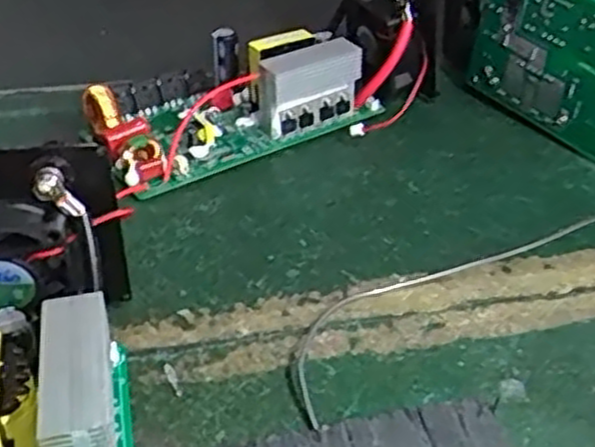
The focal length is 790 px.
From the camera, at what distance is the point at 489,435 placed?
324 mm

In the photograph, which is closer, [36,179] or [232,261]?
[36,179]

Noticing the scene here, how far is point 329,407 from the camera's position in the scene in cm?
34.3

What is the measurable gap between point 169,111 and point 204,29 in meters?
0.857

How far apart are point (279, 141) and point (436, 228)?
4.98 inches

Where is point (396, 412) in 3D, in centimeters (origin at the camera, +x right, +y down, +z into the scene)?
(4.2, 7.9, 33.4)

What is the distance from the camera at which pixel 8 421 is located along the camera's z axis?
0.288 meters

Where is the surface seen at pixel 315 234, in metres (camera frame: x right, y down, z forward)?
(0.010, 0.006, 0.438)

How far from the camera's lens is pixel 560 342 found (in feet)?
1.218

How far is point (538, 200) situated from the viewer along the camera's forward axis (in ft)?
1.525

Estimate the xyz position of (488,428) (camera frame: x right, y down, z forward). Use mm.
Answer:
(79, 84, 326)

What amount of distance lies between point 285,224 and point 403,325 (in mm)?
99

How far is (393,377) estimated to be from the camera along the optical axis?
354mm

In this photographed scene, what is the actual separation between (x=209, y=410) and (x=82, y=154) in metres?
0.124

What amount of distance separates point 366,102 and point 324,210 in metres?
0.123

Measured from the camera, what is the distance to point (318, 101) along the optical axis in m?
0.517

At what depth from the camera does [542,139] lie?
516 millimetres

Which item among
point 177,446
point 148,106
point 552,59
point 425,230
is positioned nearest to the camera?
point 177,446

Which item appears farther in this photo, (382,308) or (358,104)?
(358,104)

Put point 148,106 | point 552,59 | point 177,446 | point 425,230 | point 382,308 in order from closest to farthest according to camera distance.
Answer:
point 177,446
point 382,308
point 425,230
point 552,59
point 148,106

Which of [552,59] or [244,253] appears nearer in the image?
[244,253]

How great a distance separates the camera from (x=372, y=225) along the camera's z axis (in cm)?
44.6

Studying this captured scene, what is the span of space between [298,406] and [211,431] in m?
0.038
